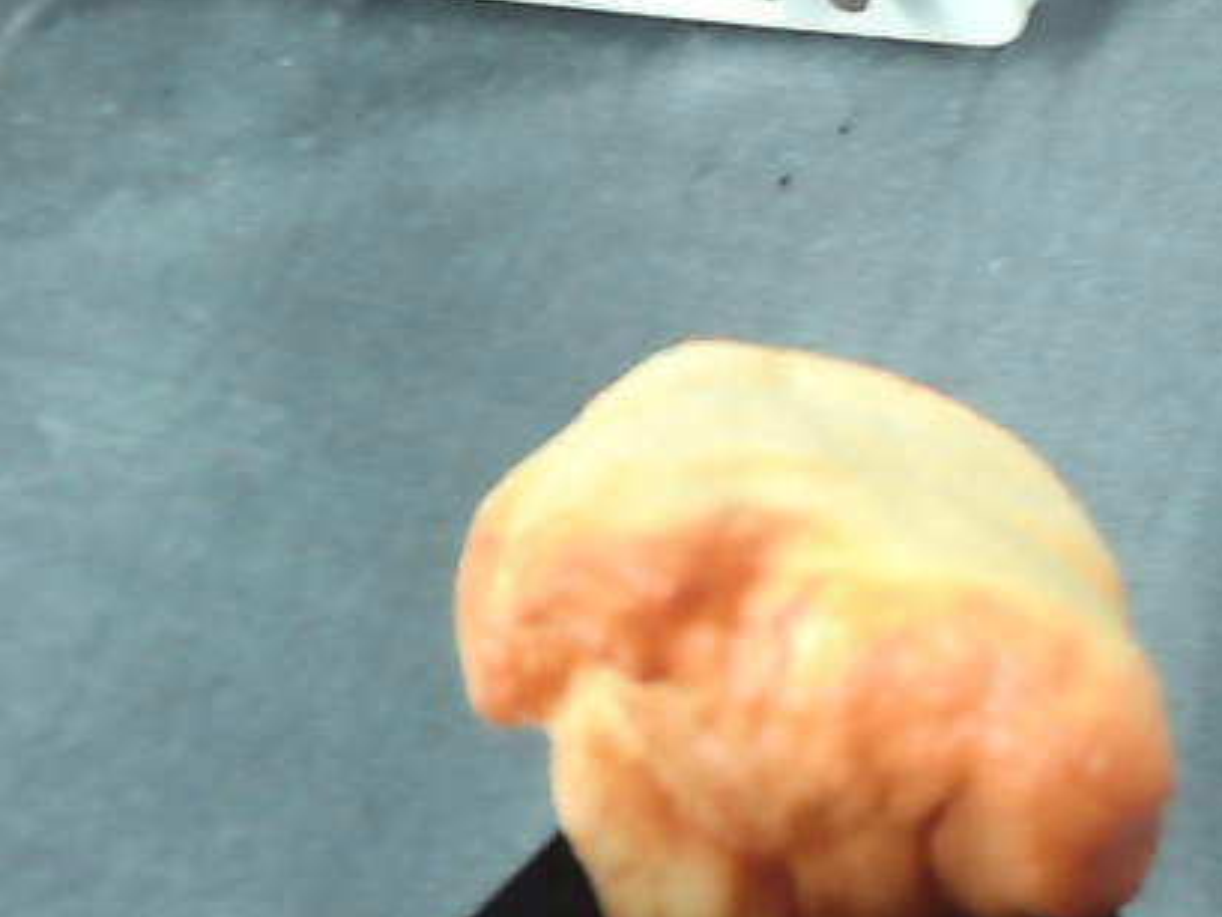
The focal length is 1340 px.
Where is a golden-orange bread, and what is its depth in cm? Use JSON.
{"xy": [805, 613], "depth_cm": 7.8}
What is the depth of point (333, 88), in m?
0.420
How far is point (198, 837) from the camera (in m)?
0.343
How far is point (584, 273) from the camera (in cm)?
37.4
